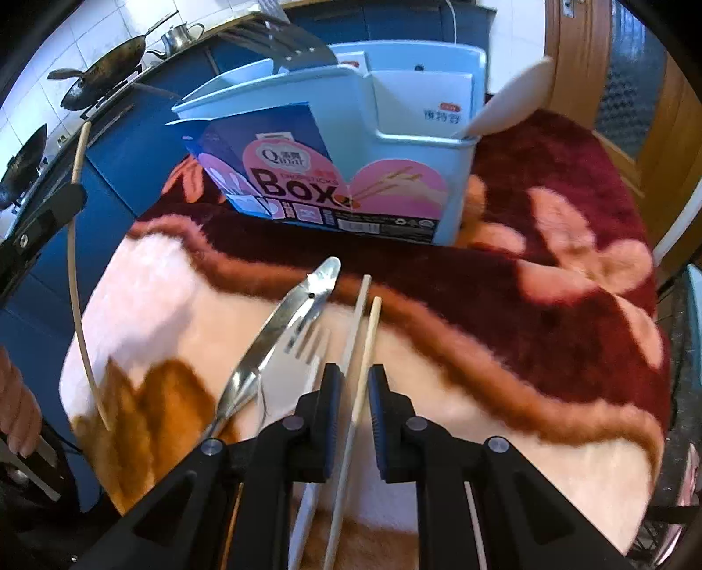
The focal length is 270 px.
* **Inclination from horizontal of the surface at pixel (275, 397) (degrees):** 19
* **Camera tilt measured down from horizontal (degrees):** 58
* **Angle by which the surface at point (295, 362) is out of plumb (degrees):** 72
